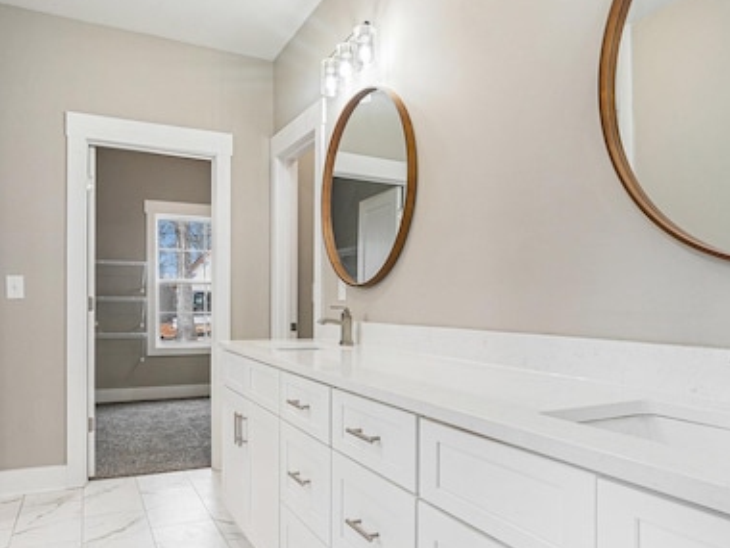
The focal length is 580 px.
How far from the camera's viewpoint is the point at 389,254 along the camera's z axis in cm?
239

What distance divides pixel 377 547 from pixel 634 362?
718mm

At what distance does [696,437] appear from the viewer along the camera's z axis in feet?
3.49

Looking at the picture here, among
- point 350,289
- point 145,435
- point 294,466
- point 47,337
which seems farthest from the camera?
point 145,435

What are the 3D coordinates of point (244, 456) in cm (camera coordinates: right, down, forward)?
(-48, 74, 234)

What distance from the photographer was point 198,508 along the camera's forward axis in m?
2.98

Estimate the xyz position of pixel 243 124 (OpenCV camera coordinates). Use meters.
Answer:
(-0.79, -0.98, 3.95)

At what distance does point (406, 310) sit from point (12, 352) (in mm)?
2375

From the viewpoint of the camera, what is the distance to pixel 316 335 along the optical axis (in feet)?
10.2

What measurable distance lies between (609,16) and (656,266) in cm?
61

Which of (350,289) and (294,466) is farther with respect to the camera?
(350,289)

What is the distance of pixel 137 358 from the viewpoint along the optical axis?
20.7 ft

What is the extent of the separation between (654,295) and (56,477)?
3.37m

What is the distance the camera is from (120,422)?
17.1 ft

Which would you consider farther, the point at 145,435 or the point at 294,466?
the point at 145,435

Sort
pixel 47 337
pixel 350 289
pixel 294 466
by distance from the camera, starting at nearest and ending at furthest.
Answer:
pixel 294 466, pixel 350 289, pixel 47 337

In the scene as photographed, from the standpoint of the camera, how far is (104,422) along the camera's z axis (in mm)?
5228

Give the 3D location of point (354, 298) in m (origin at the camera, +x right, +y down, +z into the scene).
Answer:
(-0.04, 0.12, 2.74)

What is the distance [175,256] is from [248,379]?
452 centimetres

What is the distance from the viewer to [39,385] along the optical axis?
11.1 ft

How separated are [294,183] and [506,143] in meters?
2.38

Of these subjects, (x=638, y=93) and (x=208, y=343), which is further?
(x=208, y=343)

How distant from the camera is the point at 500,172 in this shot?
179cm
